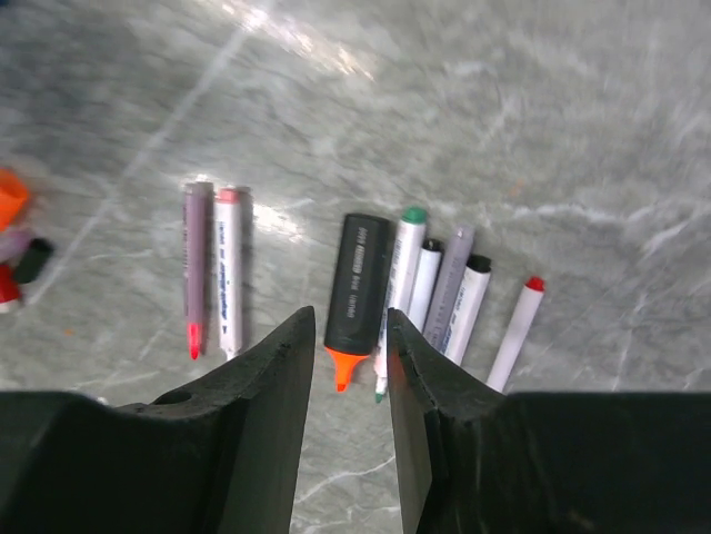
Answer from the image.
Find the depth of point (167, 55).
About 22.9cm
Depth to point (426, 363), please.
About 9.6cm
Distance from camera: which is greater, point (648, 233) or point (52, 146)?
Point (52, 146)
How far is point (457, 294) away from point (52, 146)?
About 24.9cm
What's the depth to point (93, 50)?
About 23.6cm
Tell me the distance from the camera to point (633, 327).
About 21.8cm
is the camera less than 10cm away from point (457, 294)
Answer yes or no.
No
Give the 3D distance separating point (648, 233) and point (167, 55).
About 25.9cm
